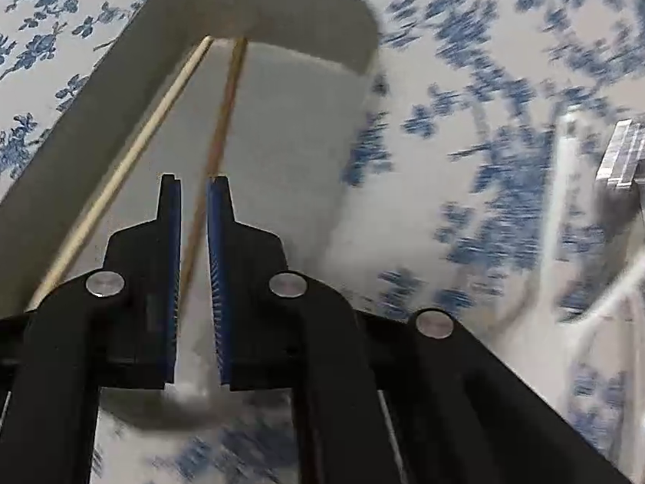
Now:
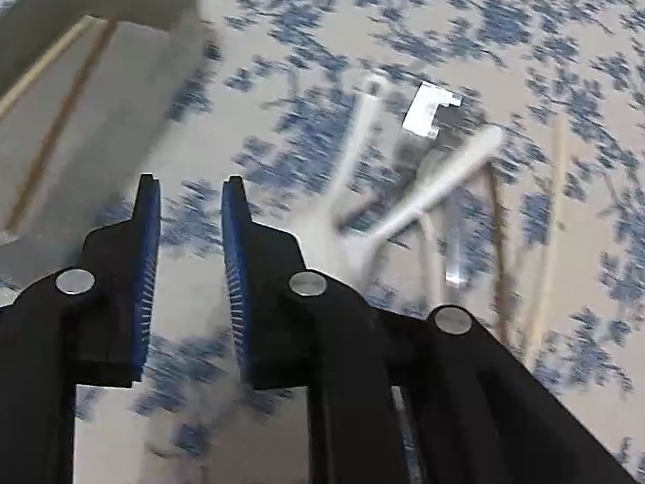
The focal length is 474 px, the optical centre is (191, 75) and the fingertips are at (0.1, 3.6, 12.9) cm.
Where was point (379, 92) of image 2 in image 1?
[575, 131]
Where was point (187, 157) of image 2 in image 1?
[376, 236]
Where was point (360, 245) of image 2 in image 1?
[575, 333]
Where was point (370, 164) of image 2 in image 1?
[572, 224]
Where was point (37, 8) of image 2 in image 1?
[149, 39]
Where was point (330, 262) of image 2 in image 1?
[545, 354]
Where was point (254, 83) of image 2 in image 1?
[435, 125]
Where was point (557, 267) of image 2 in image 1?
out of view
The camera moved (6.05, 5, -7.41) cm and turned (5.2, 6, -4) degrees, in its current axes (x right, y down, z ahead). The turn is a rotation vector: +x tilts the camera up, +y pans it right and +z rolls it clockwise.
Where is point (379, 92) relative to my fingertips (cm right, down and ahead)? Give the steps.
Same point in image 1: (575, 131)
Lens distortion: too large to triangulate
Estimated depth ≈ 27.6 cm
Right of the camera ≈ 11.6 cm
Down from the camera ≈ 1.0 cm
Offset = (right, down, depth) − fingertips = (11.6, 1.0, 27.6) − (0.1, 3.6, 12.9) = (11.5, -2.6, 14.7) cm
Is that point where the fingertips would close? no
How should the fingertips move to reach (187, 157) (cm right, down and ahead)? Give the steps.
Same point in image 1: (376, 236)
Lens distortion: too large to triangulate
Estimated depth ≈ 26.8 cm
Right of the camera = (x − centre x) × depth ÷ focal length = (187 − 191) × 26.8 ÷ 474 = -0.2 cm
Down from the camera = (y − centre y) × depth ÷ focal length = (157 − 75) × 26.8 ÷ 474 = 4.6 cm
Offset = (right, down, depth) − fingertips = (-0.2, 4.6, 26.8) − (0.1, 3.6, 12.9) = (-0.3, 1.0, 13.9) cm
Is that point where the fingertips would close? no
